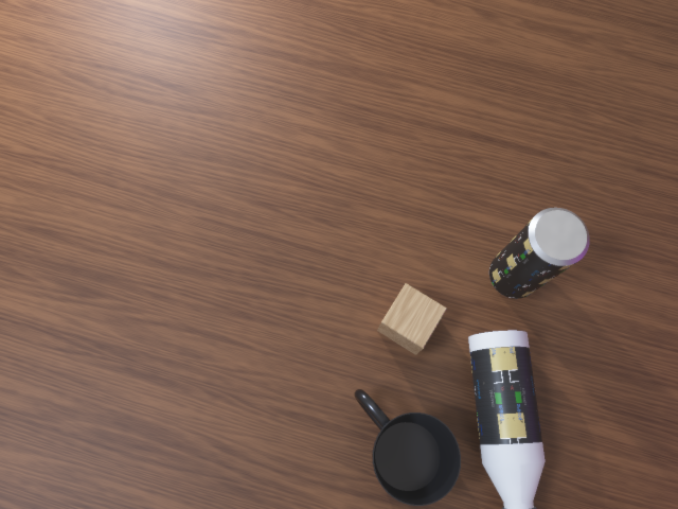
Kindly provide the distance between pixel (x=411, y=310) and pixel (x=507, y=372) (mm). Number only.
105
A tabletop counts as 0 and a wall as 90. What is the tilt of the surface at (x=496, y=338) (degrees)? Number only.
20
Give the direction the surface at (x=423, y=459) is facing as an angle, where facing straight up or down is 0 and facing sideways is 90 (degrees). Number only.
0
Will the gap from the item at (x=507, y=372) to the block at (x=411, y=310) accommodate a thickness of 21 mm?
yes
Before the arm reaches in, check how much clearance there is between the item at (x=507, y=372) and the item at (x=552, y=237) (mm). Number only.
41
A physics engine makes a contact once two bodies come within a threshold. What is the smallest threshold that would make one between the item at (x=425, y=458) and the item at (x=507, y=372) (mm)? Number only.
30
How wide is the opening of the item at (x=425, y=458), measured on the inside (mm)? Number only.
75
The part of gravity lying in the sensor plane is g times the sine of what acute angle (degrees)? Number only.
17
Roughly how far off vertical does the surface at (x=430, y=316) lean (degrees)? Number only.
90
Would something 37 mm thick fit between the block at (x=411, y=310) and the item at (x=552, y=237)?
yes
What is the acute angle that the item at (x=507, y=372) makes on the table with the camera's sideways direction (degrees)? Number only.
87
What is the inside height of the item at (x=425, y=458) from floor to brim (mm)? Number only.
59
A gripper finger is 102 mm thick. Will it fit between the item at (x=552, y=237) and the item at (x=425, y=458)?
yes
